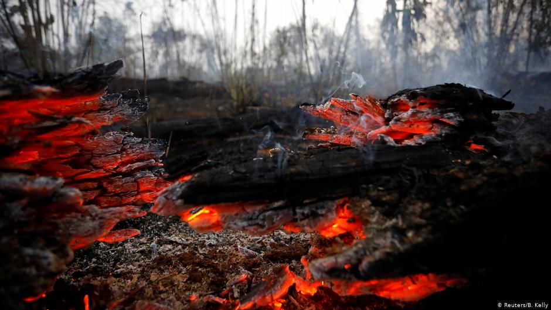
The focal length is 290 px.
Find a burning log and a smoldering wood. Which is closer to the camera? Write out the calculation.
Burning log: at (408, 115), depth: about 60.7 cm
Smoldering wood: at (303, 174), depth: about 50.4 cm
Compare the depths: 50.4 < 60.7
Closer to the camera: smoldering wood
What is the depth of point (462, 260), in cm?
42.2
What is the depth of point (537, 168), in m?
0.42
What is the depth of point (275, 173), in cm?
50.8
